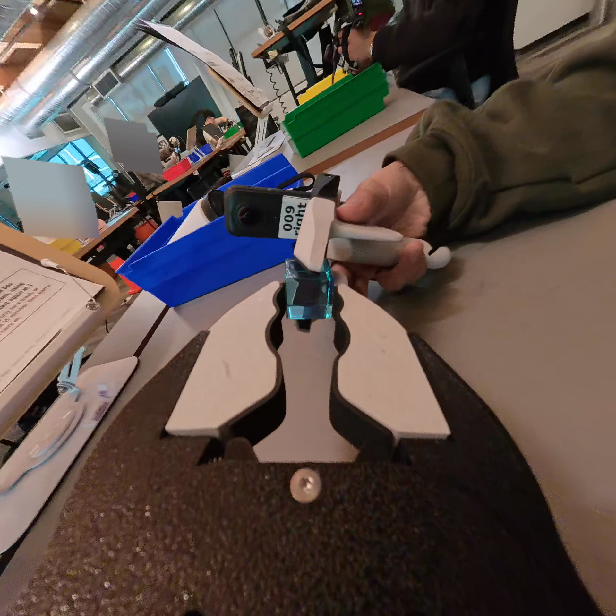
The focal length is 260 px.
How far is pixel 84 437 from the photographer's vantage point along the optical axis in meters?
0.31

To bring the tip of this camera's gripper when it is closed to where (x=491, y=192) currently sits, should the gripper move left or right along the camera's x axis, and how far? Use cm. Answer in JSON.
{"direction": "right", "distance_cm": 15.8}

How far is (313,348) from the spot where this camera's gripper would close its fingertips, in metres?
0.12

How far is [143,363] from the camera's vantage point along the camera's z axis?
0.38 meters

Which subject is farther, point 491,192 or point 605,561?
point 491,192

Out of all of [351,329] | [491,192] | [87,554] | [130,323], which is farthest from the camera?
[130,323]

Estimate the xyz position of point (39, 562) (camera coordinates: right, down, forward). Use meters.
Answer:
(-0.231, 0.219, 0.222)

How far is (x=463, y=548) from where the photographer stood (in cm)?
4.2

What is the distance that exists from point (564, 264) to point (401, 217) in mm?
122

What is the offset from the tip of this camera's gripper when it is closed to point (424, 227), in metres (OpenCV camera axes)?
(0.101, -0.059, 0.081)

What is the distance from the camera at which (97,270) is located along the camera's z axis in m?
0.37

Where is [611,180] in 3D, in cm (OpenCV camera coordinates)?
(23.5, -9.9, 20.0)

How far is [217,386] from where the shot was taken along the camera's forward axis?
2.87 inches

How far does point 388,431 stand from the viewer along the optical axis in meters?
0.06

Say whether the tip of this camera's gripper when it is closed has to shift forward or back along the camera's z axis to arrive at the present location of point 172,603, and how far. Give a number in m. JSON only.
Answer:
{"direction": "back", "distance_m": 0.106}

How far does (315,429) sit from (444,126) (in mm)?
267

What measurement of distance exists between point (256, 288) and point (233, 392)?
1.045ft

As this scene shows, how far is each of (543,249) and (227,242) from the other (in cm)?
34.5

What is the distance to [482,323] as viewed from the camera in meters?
0.19

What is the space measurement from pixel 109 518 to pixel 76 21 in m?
6.86

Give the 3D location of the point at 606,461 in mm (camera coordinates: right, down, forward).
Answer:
(136, 70, 118)

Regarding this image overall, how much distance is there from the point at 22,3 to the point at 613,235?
4.86 meters

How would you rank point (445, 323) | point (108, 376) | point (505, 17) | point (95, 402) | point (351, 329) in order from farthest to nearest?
point (505, 17)
point (108, 376)
point (95, 402)
point (445, 323)
point (351, 329)

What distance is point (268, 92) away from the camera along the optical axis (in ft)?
15.78

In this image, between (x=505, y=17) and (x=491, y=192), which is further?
(x=505, y=17)

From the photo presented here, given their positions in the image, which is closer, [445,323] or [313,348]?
[445,323]

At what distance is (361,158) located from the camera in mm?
566
